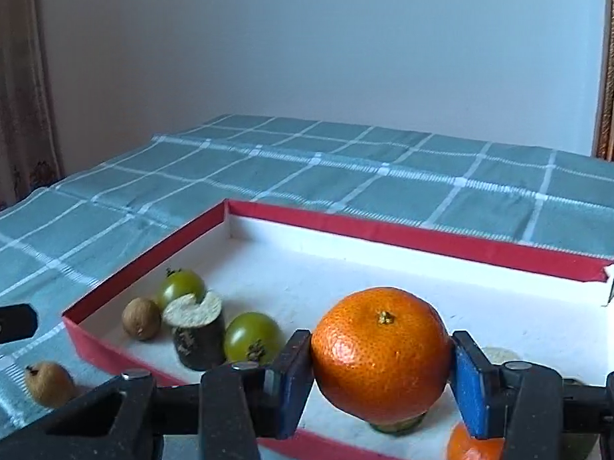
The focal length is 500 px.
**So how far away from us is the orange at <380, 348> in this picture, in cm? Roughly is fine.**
11 centimeters

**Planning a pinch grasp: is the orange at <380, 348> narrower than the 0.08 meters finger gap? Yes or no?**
Yes

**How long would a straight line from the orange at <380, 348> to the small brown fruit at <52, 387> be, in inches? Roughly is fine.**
9 inches

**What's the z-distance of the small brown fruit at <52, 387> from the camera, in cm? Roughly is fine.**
22 centimeters

